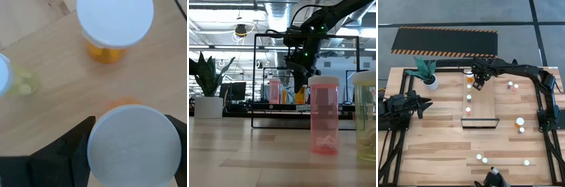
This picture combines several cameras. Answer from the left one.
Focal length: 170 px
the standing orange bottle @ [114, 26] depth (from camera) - 0.10 metres
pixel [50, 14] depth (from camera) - 0.22 metres
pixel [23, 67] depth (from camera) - 0.17 metres
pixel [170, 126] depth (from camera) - 0.08 metres
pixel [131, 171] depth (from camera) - 0.08 metres
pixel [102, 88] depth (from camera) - 0.17 metres
